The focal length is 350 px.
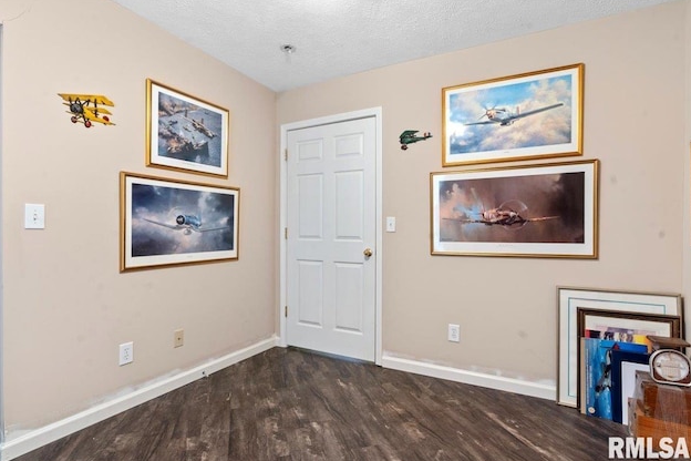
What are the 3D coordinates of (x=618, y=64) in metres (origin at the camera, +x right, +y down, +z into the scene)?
(1.74, -1.06, 2.24)

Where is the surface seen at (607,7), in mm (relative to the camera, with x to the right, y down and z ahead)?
(1622, -1383, 2171)

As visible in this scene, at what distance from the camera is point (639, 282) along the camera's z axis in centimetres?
219

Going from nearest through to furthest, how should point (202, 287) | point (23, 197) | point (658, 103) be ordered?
point (23, 197)
point (658, 103)
point (202, 287)

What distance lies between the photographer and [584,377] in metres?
2.21

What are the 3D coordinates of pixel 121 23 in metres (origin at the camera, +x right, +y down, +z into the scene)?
(-1.42, -1.30, 2.20)

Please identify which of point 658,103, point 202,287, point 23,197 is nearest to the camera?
point 23,197

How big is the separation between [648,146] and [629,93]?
36cm

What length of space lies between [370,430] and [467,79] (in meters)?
2.53

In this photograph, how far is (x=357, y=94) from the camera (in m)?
3.08

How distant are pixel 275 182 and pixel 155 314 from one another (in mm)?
1626

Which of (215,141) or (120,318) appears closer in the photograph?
(120,318)

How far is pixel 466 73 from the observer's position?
8.78ft

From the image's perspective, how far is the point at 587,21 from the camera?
2.31 m

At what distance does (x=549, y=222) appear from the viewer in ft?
7.92

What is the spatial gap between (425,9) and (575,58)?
1.07 metres

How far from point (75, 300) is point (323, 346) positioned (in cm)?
196

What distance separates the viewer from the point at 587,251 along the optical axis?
231cm

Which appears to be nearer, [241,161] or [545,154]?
[545,154]

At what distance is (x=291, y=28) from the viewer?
7.88ft

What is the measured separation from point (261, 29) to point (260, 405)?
2.54 m

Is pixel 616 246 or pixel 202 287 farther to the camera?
pixel 202 287

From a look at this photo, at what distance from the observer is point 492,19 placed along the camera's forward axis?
230cm
